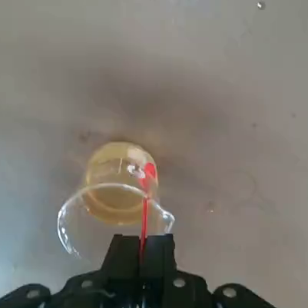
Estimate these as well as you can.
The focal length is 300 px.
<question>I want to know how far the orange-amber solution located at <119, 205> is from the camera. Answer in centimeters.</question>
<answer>28.7</answer>
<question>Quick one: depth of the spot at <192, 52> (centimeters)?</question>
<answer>25.3</answer>
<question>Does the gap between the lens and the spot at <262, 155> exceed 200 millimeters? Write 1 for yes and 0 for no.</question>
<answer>1</answer>
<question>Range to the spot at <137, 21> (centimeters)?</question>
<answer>24.4</answer>
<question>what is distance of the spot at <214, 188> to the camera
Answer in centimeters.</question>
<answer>30.6</answer>
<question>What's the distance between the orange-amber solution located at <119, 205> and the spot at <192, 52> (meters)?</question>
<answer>0.155</answer>
